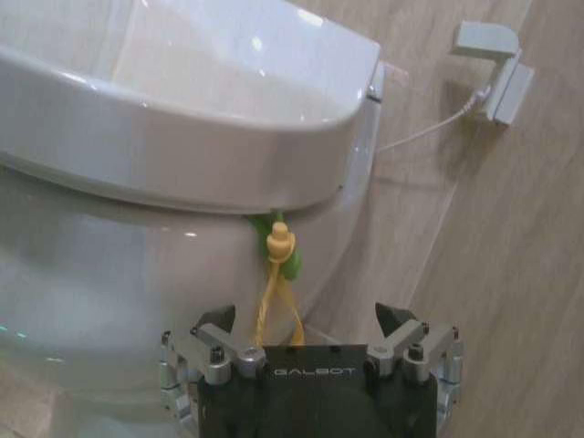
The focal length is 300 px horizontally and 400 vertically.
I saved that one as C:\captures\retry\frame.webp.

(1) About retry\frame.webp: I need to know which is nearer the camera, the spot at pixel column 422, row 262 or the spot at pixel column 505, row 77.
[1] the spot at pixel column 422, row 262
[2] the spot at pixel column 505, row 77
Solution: [2]
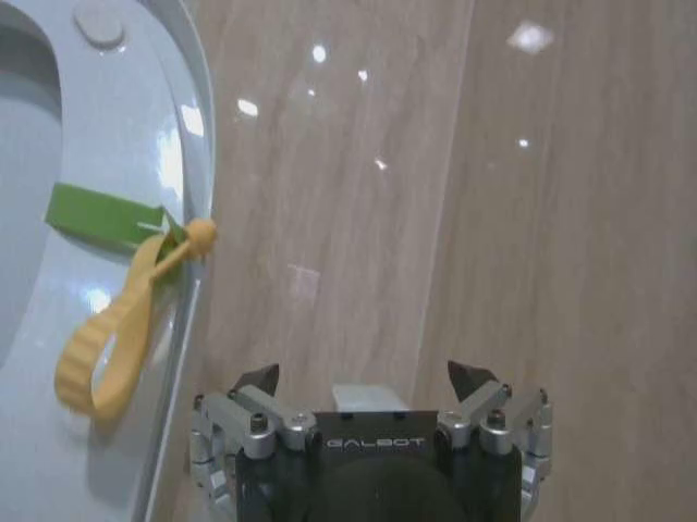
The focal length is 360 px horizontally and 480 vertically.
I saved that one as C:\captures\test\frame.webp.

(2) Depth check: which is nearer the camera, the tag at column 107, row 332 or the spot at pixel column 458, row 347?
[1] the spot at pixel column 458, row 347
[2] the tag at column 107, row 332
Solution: [2]
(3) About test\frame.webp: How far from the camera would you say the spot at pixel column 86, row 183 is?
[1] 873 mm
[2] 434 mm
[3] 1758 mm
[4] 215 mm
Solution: [4]
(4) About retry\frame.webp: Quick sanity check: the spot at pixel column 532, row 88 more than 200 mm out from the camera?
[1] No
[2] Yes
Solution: [2]
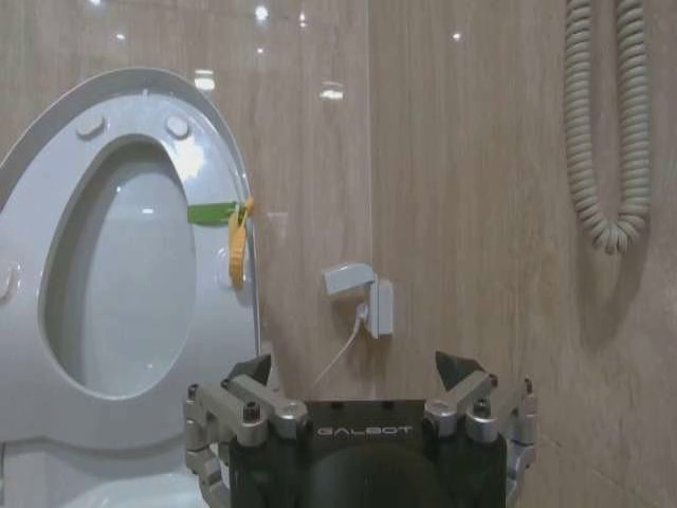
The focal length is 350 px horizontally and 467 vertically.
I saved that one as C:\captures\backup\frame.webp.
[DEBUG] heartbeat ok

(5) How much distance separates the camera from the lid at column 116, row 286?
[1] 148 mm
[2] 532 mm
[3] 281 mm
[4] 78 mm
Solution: [2]
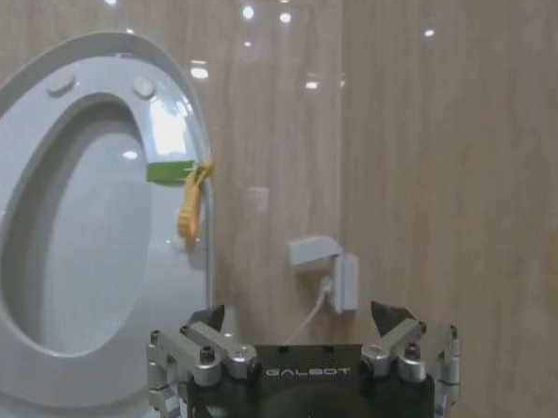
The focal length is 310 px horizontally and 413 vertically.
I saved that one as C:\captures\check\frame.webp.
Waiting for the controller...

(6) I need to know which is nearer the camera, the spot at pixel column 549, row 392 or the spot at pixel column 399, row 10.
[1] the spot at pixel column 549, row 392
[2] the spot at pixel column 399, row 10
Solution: [1]
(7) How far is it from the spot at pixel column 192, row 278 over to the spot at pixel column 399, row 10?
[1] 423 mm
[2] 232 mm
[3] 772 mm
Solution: [1]
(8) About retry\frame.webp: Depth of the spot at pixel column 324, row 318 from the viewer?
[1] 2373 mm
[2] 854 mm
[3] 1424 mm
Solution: [2]
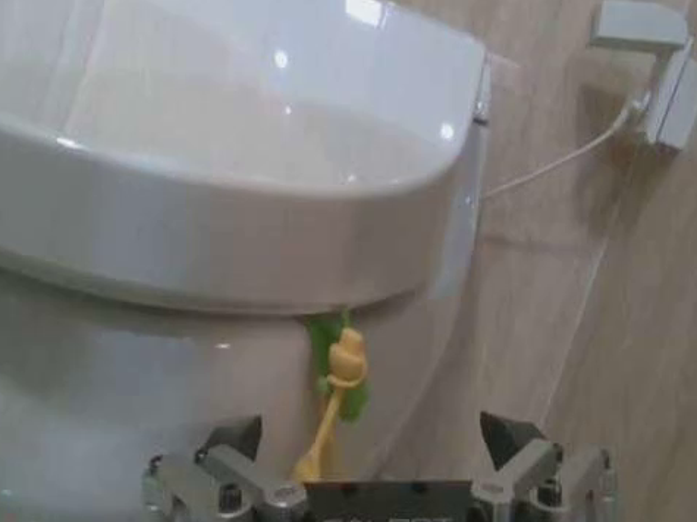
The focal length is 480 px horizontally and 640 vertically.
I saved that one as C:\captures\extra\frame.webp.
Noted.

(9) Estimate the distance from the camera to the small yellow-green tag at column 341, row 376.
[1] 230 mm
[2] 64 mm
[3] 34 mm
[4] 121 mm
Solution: [1]
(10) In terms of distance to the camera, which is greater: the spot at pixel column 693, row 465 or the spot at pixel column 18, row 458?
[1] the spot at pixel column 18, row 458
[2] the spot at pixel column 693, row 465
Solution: [2]
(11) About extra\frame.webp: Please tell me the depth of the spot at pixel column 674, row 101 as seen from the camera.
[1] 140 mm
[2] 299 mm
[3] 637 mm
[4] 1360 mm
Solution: [3]
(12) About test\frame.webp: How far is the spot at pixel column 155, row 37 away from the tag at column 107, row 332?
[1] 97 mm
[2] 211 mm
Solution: [2]
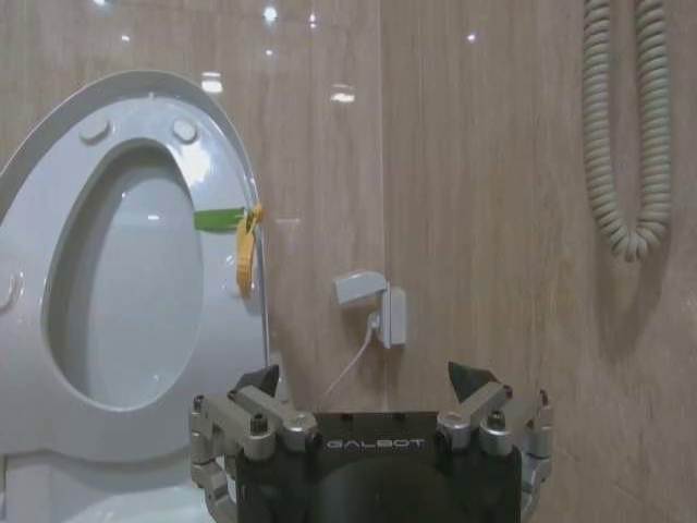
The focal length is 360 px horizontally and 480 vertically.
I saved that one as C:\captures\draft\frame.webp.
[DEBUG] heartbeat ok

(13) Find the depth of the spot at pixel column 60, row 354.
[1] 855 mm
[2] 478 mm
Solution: [2]
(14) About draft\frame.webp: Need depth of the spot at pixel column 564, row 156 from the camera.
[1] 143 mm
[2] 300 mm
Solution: [2]
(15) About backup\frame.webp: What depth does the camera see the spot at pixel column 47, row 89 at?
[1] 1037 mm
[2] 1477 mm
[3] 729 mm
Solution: [3]
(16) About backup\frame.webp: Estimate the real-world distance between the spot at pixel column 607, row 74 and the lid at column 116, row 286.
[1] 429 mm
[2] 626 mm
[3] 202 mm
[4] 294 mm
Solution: [2]
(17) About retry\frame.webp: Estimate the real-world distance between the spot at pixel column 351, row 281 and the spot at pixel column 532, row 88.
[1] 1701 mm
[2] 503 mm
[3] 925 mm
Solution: [2]
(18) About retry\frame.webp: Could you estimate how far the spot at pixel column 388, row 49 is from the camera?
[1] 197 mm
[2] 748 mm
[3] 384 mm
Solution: [2]
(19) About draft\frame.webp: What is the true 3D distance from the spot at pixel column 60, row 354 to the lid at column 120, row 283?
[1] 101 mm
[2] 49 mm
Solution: [1]
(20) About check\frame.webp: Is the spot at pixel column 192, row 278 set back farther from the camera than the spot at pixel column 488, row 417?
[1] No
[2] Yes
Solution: [2]
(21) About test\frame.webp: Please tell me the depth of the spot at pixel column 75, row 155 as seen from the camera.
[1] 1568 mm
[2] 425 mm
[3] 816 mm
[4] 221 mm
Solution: [4]
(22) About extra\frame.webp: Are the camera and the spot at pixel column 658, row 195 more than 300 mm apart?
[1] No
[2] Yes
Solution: [2]
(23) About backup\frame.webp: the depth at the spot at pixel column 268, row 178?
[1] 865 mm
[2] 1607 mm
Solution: [1]
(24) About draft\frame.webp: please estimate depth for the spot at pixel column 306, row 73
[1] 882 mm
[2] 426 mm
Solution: [1]
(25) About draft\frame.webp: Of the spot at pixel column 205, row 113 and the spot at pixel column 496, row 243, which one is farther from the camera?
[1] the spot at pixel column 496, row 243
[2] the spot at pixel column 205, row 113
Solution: [2]
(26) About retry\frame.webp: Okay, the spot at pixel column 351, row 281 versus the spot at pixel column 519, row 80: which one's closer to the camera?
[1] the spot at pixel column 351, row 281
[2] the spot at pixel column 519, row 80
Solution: [2]
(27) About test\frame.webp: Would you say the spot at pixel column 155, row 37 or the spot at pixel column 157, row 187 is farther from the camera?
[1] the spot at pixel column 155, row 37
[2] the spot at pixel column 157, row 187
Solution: [1]
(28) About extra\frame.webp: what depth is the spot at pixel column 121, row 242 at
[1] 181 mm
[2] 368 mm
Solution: [1]
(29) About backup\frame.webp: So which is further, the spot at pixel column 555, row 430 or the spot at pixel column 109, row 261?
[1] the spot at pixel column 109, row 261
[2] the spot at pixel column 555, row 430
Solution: [1]
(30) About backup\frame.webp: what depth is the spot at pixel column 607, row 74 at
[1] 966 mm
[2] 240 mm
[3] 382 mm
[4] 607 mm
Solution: [2]
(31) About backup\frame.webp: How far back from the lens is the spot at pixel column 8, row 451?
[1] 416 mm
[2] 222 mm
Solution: [1]
